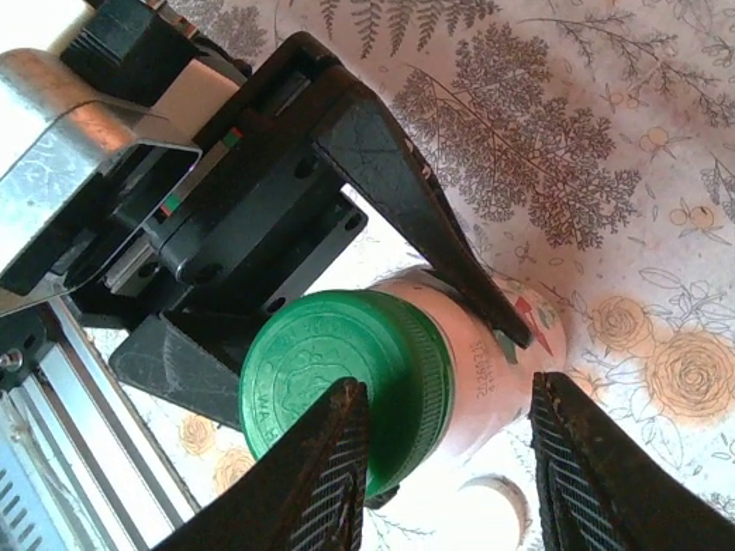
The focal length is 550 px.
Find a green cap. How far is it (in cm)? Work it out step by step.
Pixel: (366, 336)
Endpoints: (250, 350), (446, 420)
Apparent span = √((446 - 250)² + (420 - 350)²) = 208 px
True span ≈ 4.1 cm
Depth = focal length × true span / apparent span = 550 × 4.1 / 208 = 10.8 cm
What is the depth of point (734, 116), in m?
0.276
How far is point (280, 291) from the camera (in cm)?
18.6
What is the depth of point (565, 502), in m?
0.079
